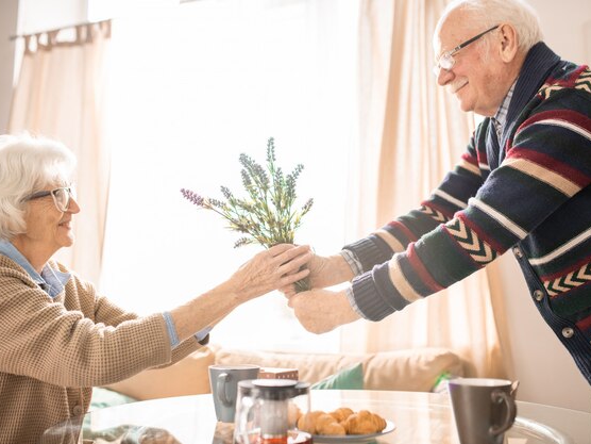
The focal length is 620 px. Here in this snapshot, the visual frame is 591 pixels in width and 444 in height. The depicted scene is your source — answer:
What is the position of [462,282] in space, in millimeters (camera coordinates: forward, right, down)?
(3025, 823, 298)

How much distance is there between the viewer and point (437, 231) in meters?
1.39

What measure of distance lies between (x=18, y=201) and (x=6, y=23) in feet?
11.1

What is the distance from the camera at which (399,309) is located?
4.70 feet

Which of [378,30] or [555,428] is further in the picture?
[378,30]

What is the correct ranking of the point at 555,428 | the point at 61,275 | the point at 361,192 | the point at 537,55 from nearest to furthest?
the point at 555,428 → the point at 537,55 → the point at 61,275 → the point at 361,192

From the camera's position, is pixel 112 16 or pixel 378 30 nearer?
pixel 378 30

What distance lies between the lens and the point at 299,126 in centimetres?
362

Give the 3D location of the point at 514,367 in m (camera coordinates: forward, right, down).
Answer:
(3.00, 1.07, 0.71)

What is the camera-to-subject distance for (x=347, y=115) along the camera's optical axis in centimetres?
352

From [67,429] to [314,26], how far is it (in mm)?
2862

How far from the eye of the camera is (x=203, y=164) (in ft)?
12.5

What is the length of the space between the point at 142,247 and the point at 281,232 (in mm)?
2408

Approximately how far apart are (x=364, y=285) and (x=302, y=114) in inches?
90.7

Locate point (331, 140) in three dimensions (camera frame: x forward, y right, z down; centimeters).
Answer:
(353, 20, -47)

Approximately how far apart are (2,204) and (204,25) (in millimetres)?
2550

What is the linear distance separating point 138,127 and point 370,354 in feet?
6.88

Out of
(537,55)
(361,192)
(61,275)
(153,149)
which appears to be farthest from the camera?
(153,149)

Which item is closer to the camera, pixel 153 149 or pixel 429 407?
pixel 429 407

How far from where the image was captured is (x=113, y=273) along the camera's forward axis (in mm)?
3899

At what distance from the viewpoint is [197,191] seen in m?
3.76

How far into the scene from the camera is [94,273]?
12.9 ft

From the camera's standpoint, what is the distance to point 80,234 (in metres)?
4.00
